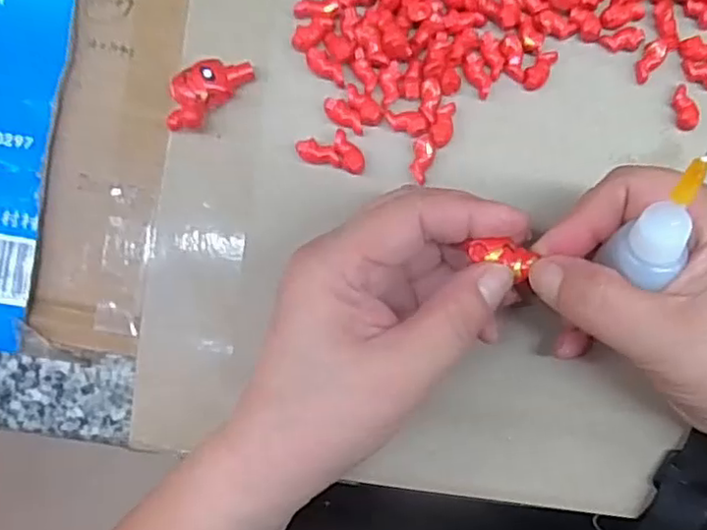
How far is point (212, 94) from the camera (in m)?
0.244
